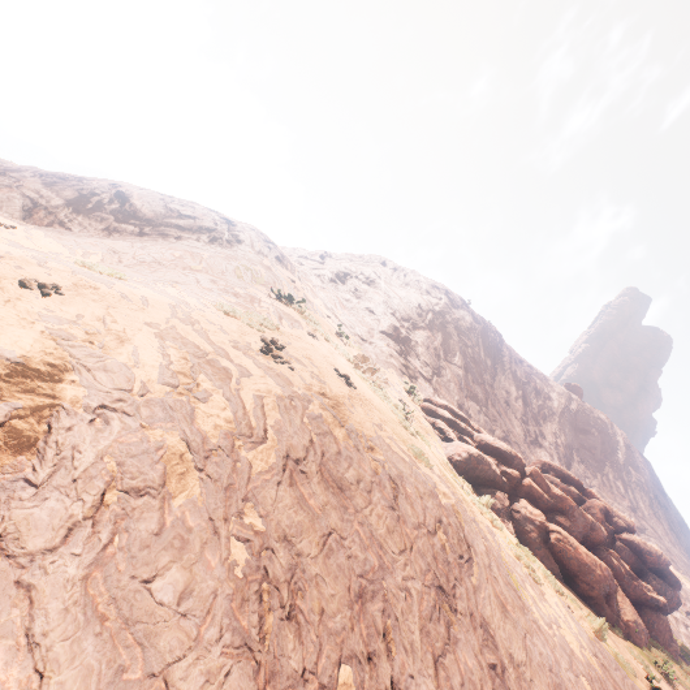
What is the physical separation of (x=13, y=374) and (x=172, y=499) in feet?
5.52

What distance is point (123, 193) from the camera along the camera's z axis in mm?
23029

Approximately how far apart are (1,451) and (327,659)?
3.28 metres

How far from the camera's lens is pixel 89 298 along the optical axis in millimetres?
5783

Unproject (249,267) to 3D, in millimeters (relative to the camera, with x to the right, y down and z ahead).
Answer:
(-4038, -3283, 18054)

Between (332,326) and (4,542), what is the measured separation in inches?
744

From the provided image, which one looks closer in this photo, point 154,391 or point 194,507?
point 194,507

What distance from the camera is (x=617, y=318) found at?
242 feet

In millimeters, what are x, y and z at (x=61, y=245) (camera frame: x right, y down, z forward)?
(-7838, -2750, 11976)

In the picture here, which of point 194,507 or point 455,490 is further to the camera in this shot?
point 455,490

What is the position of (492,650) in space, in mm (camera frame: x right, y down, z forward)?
(2138, 4400, 5815)

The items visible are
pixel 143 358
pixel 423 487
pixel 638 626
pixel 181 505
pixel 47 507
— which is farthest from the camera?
pixel 638 626

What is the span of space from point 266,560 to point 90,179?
2668 cm

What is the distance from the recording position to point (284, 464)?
213 inches

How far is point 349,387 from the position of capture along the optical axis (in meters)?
10.2

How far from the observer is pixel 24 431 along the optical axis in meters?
3.25

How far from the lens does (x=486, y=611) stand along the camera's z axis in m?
6.33

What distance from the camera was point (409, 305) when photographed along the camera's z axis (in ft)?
109

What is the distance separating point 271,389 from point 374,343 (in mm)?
18033

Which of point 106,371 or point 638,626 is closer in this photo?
point 106,371

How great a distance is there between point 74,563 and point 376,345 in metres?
21.7

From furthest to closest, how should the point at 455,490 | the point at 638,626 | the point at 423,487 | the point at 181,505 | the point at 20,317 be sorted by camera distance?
the point at 638,626 > the point at 455,490 > the point at 423,487 > the point at 20,317 > the point at 181,505

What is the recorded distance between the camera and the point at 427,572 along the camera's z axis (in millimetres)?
5959
